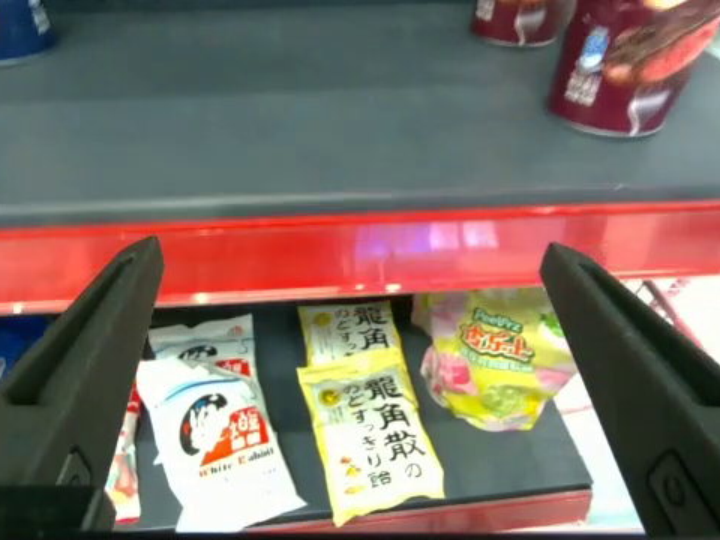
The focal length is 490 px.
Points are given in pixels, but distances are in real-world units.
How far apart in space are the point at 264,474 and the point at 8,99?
39.3 centimetres

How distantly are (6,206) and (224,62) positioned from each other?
18.8cm

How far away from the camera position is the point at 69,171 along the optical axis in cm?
23.5

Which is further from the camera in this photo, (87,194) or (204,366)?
(204,366)

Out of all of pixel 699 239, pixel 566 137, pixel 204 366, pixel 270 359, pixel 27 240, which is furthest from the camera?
pixel 270 359

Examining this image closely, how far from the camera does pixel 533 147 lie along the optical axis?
0.903 ft

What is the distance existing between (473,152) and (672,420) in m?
0.202

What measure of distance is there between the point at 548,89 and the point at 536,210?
0.133 m

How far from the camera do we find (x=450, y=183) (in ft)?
0.799

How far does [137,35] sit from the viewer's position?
37.3 centimetres

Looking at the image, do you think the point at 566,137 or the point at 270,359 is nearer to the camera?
the point at 566,137

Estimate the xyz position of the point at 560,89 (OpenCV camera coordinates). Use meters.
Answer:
(0.114, -0.104, 0.297)

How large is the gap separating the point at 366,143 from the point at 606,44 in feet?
0.432

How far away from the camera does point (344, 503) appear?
498mm

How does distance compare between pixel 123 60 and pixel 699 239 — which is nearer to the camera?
pixel 699 239

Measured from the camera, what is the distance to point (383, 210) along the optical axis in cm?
23.3

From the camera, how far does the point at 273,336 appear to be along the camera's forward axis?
64.1 cm

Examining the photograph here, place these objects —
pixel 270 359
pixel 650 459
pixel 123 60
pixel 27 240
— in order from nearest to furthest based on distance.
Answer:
pixel 650 459
pixel 27 240
pixel 123 60
pixel 270 359

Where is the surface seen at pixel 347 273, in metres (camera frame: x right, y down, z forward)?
(-0.007, 0.002, 0.234)

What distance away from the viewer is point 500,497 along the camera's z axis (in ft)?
1.767

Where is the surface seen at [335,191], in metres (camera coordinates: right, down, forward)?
(-0.012, -0.037, 0.233)

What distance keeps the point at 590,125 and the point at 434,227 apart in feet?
0.415

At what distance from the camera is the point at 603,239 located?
0.820ft
